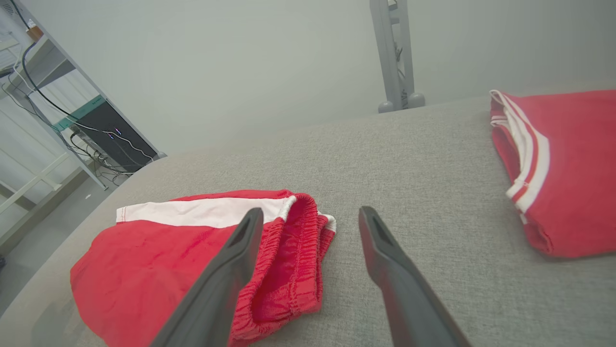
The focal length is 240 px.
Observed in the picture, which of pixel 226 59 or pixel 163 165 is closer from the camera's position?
pixel 163 165

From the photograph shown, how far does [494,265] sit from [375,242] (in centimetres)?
10.9

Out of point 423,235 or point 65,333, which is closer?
point 423,235

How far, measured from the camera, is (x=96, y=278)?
0.242m

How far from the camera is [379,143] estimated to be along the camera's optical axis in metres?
0.275

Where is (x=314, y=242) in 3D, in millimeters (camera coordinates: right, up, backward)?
(5, -36, -171)

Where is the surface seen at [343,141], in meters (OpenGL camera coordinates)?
(0.047, 0.066, -0.306)

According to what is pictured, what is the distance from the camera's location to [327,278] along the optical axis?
0.578 ft

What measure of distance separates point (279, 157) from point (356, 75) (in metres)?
0.363

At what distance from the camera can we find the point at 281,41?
1.824 ft

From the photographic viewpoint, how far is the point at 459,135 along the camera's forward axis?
23.5cm

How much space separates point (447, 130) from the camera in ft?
0.816

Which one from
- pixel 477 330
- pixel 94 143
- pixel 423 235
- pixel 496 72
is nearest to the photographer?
pixel 477 330

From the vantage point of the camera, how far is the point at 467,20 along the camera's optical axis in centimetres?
43.7

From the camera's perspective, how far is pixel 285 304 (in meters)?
0.146

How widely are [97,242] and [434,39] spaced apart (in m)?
0.674

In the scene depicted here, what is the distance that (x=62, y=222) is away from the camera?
1561mm

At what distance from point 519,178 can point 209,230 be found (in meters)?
0.271

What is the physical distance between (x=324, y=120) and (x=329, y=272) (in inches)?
22.28

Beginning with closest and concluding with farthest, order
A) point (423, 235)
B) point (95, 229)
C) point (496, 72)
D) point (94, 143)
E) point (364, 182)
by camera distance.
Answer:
1. point (423, 235)
2. point (364, 182)
3. point (95, 229)
4. point (496, 72)
5. point (94, 143)

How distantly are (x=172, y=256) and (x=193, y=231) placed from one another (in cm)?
3.3

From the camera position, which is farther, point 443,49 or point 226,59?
point 226,59

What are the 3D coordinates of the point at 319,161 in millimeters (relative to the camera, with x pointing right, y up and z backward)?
(15, 39, -290)
